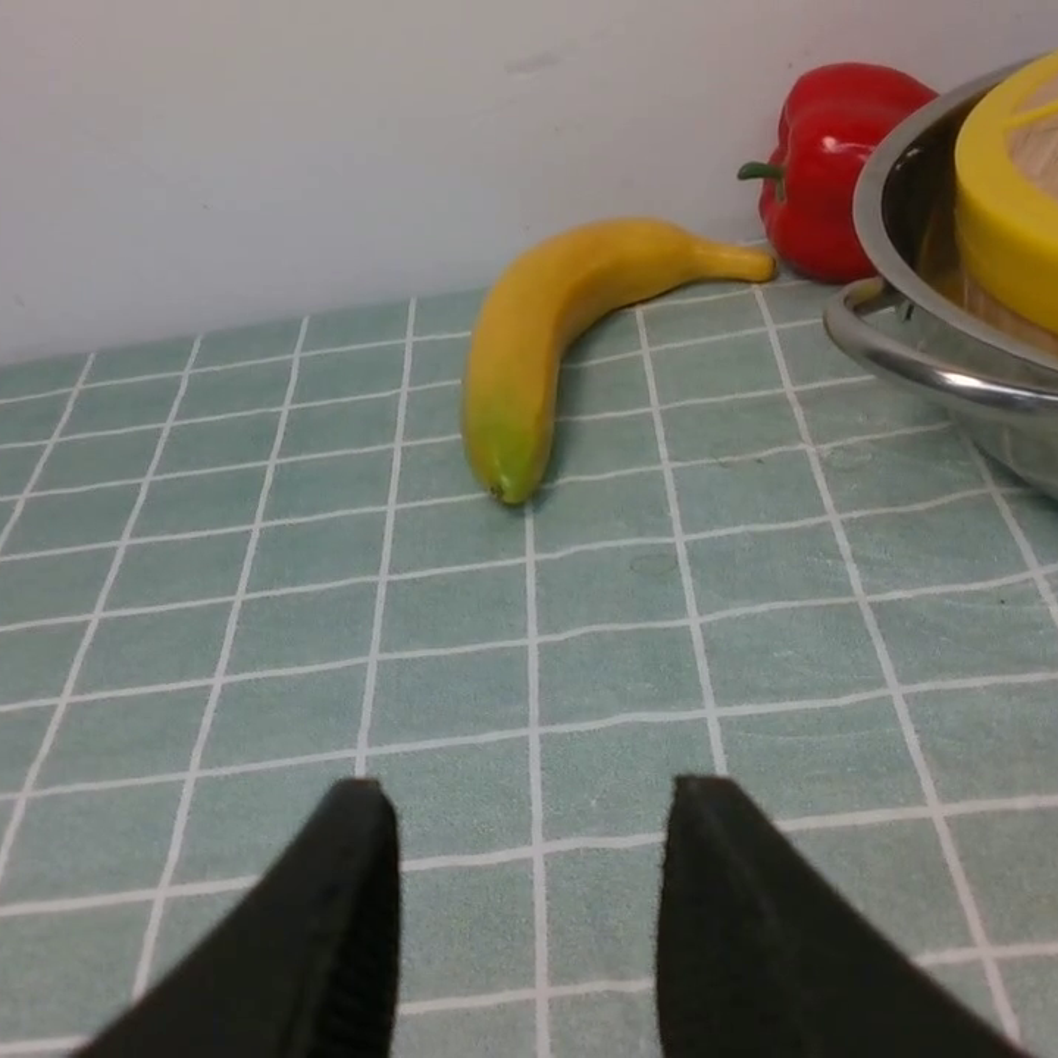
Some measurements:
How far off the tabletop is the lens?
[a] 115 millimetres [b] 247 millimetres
b
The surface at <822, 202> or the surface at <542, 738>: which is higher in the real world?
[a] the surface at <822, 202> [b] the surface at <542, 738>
a
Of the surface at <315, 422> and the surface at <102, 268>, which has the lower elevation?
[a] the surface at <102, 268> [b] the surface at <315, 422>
b
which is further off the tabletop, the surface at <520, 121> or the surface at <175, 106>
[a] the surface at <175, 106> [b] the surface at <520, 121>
a
